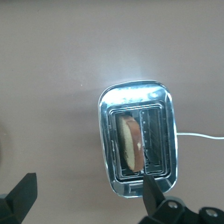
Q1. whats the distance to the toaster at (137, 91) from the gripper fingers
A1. Approximately 23.5 cm.

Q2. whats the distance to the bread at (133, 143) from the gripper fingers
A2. Approximately 17.1 cm.

